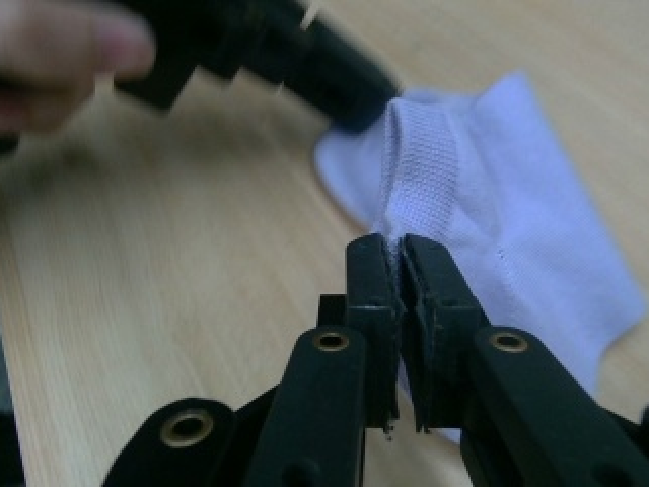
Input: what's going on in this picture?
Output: a black gripper is pinching a piece of light purple fabric on a wooden surface, while another black tool touches it near a hand at the top left.
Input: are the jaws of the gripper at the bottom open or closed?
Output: they're nearly closed, with just a thin gap between them.
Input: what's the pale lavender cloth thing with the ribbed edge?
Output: a sock
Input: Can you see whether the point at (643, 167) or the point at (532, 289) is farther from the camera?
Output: The point at (643, 167)
